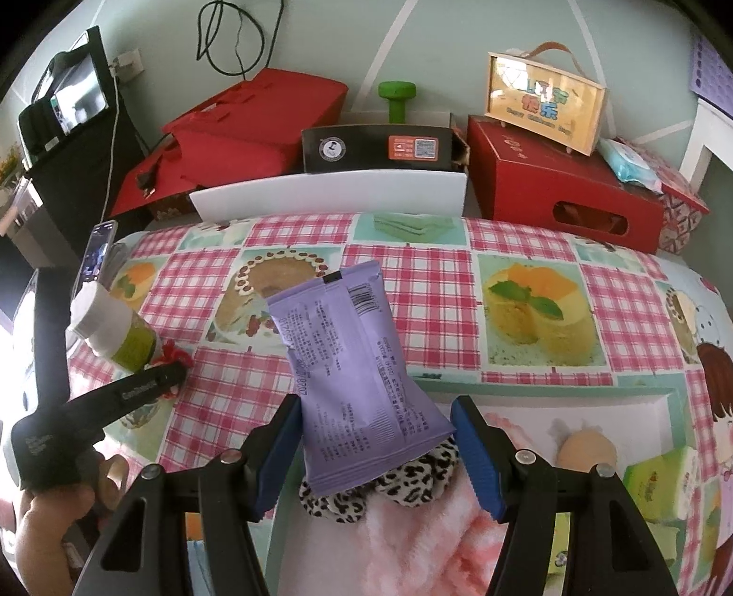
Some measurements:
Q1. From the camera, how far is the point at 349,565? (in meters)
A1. 0.12 m

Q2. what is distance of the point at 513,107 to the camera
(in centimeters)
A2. 37 cm

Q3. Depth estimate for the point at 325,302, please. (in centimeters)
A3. 13 cm

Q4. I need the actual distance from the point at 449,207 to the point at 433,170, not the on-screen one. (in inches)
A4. 2 in

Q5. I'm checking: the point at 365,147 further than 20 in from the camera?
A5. no

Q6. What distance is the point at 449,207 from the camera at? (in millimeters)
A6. 335 mm

